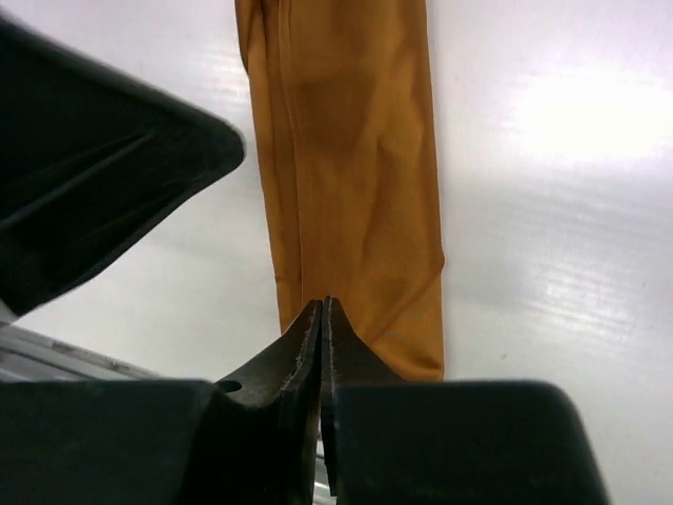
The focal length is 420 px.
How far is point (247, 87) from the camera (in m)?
0.22
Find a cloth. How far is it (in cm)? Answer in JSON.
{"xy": [338, 68], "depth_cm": 19.4}
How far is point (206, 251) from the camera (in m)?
0.25
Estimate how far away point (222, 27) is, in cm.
21.3
